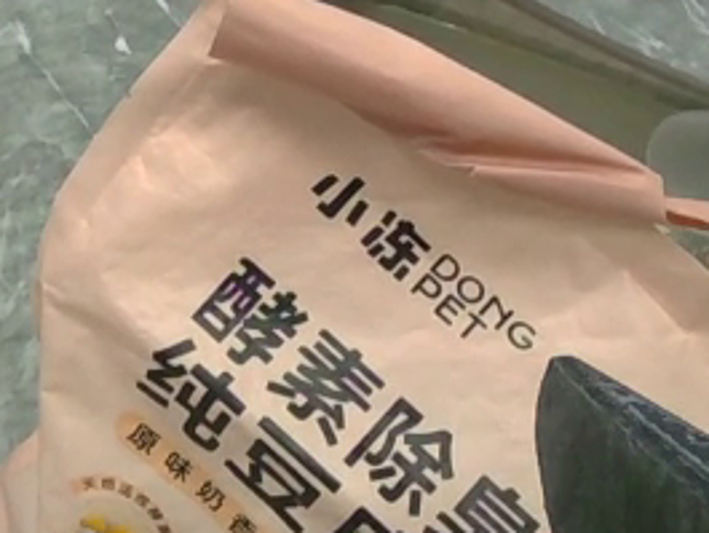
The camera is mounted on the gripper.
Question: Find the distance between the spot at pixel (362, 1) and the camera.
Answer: approx. 589 millimetres

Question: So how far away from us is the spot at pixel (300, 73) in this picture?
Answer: approx. 233 millimetres

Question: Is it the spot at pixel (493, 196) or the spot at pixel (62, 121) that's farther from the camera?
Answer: the spot at pixel (62, 121)

